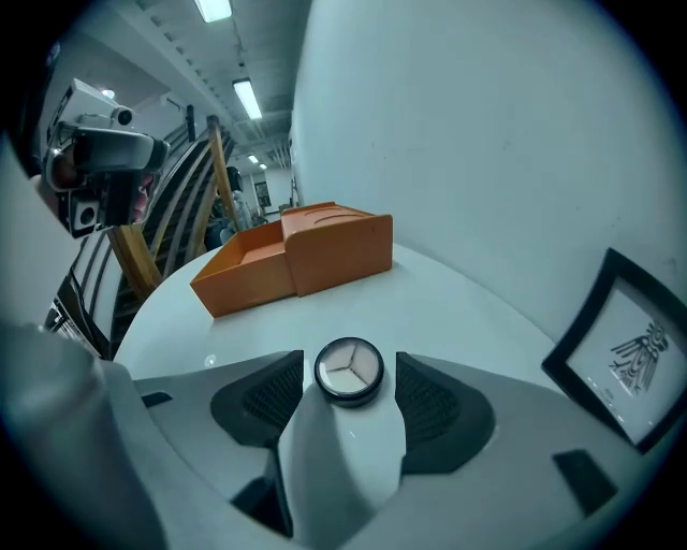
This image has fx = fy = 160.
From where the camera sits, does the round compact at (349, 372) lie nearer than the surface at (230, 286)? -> yes
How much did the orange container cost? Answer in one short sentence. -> The photo doesn't show what it cost, so I can't tell.
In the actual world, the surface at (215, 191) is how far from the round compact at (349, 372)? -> 302.6 cm
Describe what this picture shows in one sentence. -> A wide-angle view from a gripper shows its two jaws around a small round black-rimmed item on a white table, with an orange container behind it, a framed bird-like drawing to the right, and a hand holding a device to the left.
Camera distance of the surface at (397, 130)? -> 24.2 cm
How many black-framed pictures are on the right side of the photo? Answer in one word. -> One
